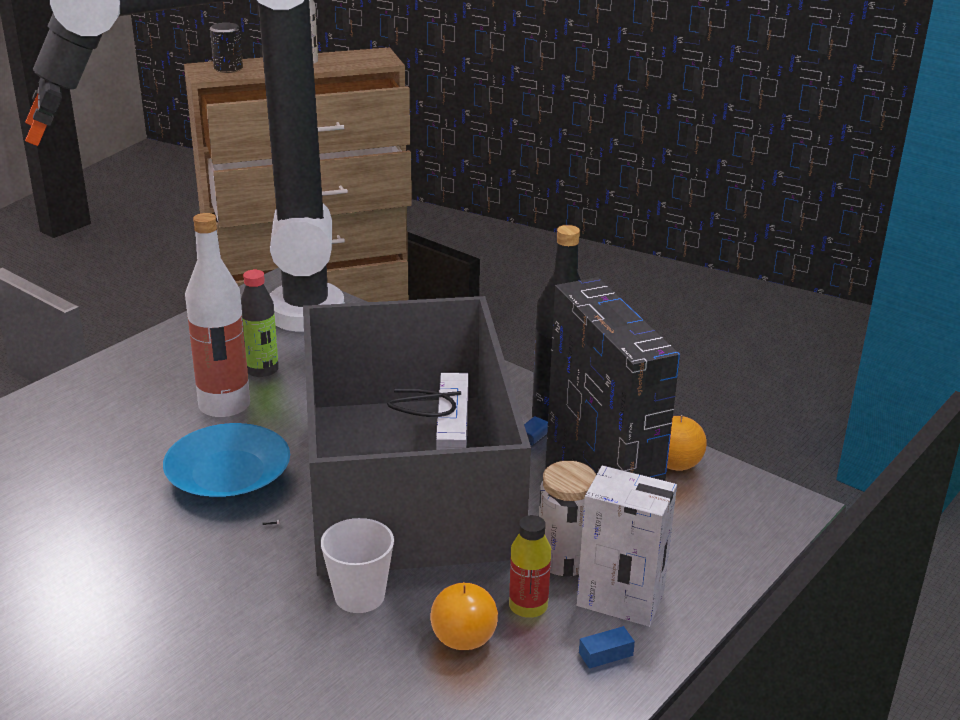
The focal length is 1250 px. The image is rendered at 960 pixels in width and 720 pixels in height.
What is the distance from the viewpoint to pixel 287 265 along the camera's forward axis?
1.985 metres

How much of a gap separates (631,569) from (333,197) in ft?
6.548

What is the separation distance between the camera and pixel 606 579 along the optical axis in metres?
1.457

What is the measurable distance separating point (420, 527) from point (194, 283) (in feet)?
1.629

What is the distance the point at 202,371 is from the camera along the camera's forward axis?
179.3 cm

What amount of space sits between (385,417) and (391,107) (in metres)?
1.524

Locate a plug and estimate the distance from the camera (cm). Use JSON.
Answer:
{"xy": [535, 429], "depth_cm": 177.9}

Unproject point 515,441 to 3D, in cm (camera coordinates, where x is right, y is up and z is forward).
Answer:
(4.4, -10.0, 153.8)

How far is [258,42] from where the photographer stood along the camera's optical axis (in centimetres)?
462.8

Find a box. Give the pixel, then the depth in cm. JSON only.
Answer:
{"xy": [608, 384], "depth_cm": 148.7}

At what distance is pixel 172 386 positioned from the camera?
6.222 ft

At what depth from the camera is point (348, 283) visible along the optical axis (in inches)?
135.13

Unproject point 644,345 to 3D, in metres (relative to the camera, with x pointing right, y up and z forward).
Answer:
(0.191, 0.017, 1.451)

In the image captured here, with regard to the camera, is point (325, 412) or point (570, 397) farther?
point (325, 412)

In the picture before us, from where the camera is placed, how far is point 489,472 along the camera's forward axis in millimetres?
1490

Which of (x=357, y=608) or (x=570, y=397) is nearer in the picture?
(x=357, y=608)

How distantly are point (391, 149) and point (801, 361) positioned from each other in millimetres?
1349

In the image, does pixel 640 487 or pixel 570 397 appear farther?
pixel 570 397

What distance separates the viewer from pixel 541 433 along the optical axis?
178.3 cm
